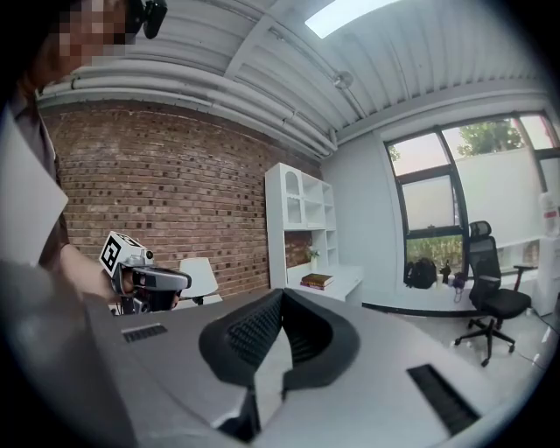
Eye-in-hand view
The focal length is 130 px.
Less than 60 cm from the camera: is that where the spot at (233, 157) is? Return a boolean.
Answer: False
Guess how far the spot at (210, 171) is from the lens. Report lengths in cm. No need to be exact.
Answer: 108 cm.
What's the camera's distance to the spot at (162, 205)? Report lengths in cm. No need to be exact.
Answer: 81 cm.
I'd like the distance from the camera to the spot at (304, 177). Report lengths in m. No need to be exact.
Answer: 1.49 m.
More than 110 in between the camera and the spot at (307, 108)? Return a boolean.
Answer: False
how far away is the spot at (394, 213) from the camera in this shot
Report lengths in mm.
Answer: 1455 mm.
